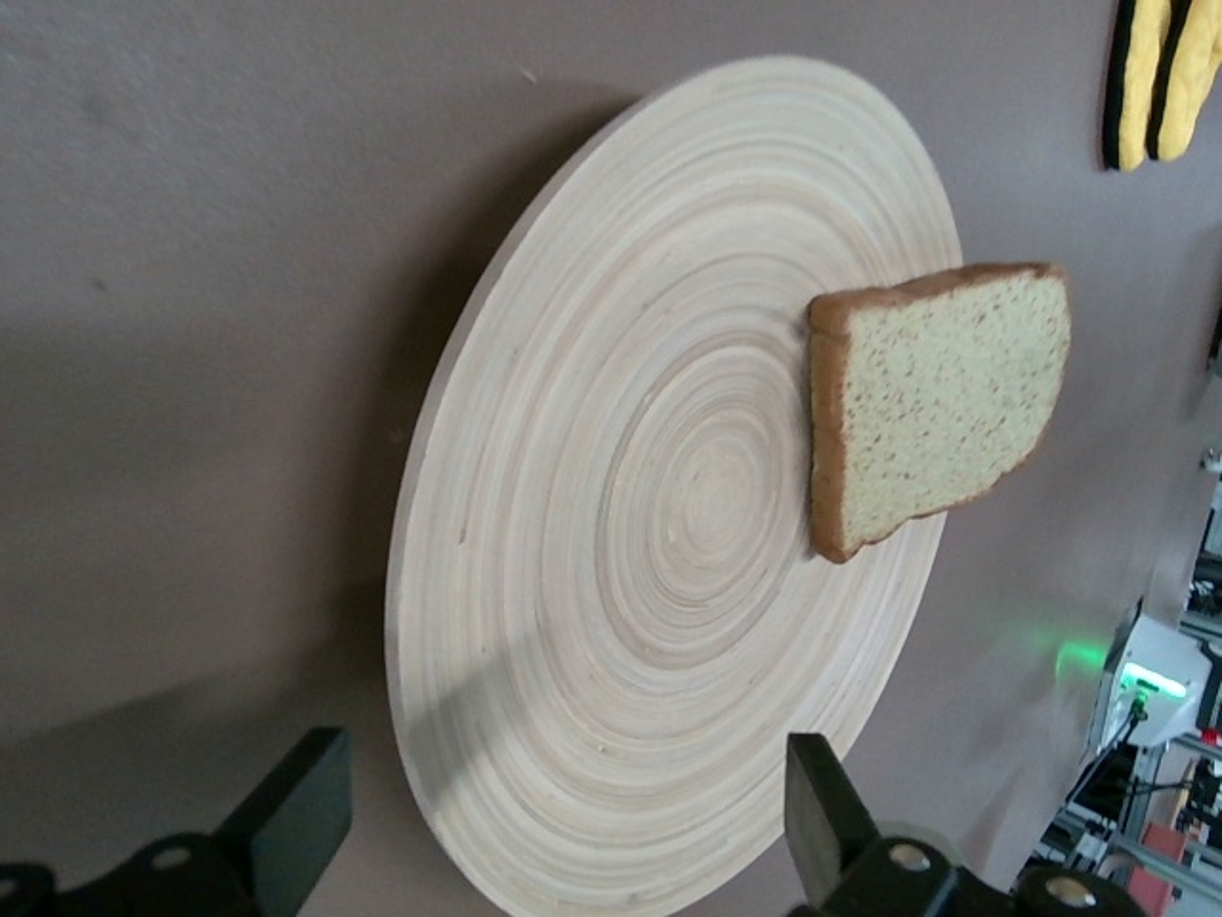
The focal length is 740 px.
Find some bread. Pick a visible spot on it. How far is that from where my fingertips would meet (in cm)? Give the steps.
Where the fingertips would meet: pixel (570, 746), depth ≈ 16.4 cm
Bread: pixel (940, 367), depth ≈ 30.8 cm
Forward = object depth − fingertip depth = 30.8 − 16.4 = 14.4 cm
Right of the fingertips ≈ 14.6 cm
Down from the fingertips ≈ -10.4 cm
Total distance = √(forward² + right² + down²) = √(14.4² + 14.6² + (-10.4)²) = 23.0 cm
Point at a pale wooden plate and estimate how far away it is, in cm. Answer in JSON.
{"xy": [617, 621], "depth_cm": 25.5}
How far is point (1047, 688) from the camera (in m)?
0.831
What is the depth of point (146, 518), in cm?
15.7
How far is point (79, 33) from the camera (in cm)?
13.2
